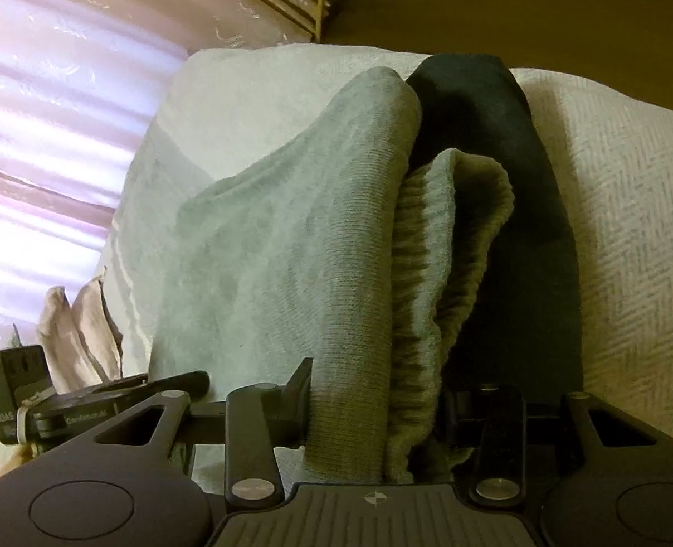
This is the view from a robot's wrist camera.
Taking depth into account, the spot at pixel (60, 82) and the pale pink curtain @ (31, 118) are 175mm apart.
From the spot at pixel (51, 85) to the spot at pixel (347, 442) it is 1668mm.
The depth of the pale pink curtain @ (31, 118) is 1155mm.
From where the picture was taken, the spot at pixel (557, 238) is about 170mm away.
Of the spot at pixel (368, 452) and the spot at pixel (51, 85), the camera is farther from the spot at pixel (51, 85).
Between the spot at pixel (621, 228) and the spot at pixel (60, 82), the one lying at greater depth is the spot at pixel (60, 82).
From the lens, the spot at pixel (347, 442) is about 99mm away.
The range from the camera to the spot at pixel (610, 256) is 167mm.
